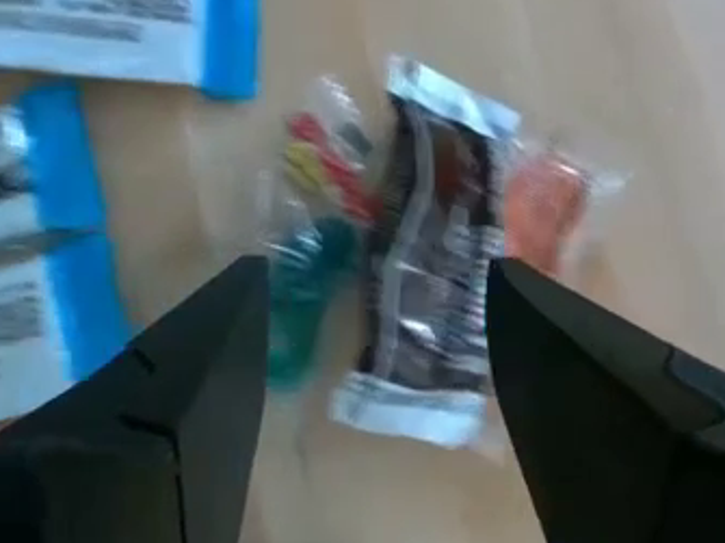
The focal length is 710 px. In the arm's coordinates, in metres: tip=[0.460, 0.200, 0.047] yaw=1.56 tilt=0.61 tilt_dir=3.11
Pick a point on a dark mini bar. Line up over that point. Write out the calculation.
Dark mini bar: pixel (429, 256)
Going straight down, the gripper lands at: (383, 310)
Error right in the picture ≈ 0.010 m
Error up in the picture ≈ 0.010 m
Picture right, in the arm's axes = (cos(yaw), sin(yaw)) = (cos(1.56), sin(1.56)) = (0.011, 1.000)
Picture up, in the arm's axes = (-sin(yaw), cos(yaw)) = (-1.000, 0.011)
Move = error right × picture right + error up × picture up = 0.010 × (0.011, 1.000) + 0.010 × (-1.000, 0.011) = (-0.010, 0.010) m
Target = tip + move = (0.460, 0.200) + (-0.010, 0.010) = (0.450, 0.210) m
Length of the move = √((-0.010)² + 0.010²) = 0.014 m
Already lined up (within 0.02 m)? 0.014 < 0.02, so yes
